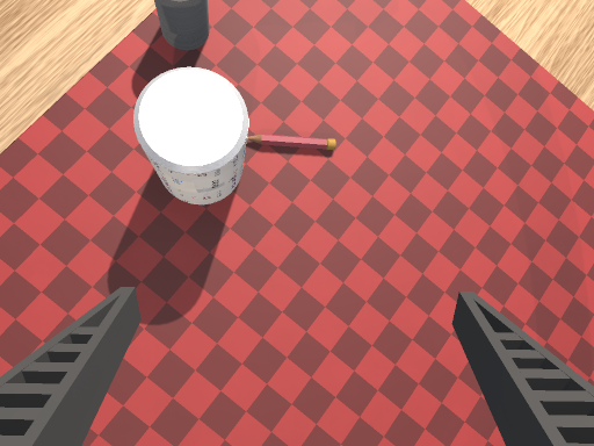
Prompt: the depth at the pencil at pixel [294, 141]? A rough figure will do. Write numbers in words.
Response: thirty-nine centimetres

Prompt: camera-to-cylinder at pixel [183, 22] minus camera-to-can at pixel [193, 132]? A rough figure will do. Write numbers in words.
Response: eight centimetres

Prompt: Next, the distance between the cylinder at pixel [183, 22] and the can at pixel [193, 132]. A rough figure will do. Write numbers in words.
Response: fourteen centimetres

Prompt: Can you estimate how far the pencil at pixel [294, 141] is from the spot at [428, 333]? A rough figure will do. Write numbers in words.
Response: twenty-two centimetres

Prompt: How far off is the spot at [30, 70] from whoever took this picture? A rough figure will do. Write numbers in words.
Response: one hundred eleven centimetres

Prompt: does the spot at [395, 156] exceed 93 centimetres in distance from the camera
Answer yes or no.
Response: no

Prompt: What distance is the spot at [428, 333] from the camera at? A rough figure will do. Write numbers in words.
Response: forty centimetres

